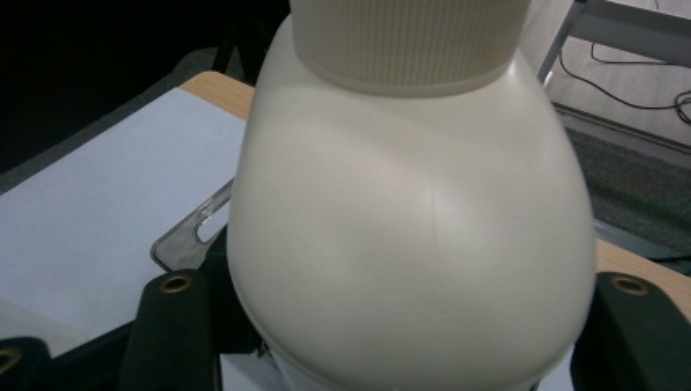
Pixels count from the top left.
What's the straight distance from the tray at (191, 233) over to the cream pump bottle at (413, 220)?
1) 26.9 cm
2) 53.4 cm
1)

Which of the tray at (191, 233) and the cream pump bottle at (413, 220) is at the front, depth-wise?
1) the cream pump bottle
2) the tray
1)

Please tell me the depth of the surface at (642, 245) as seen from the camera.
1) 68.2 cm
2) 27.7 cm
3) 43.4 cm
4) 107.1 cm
4)

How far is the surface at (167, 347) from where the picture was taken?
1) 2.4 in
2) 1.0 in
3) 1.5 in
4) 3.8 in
1)

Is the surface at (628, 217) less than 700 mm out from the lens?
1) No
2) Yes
1)

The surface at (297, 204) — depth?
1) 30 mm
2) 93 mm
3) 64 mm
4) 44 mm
3)

